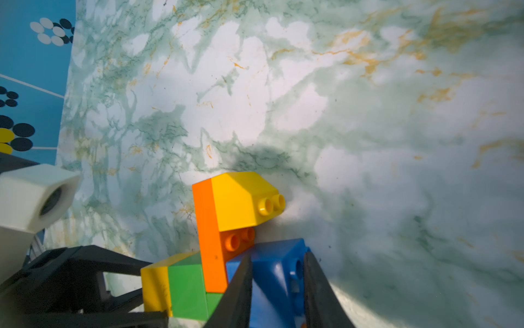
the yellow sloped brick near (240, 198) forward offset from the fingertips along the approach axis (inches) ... 0.7
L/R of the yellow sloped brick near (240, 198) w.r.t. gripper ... left
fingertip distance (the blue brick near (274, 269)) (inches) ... 0.4
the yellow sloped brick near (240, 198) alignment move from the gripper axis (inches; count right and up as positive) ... (-0.7, 1.0)
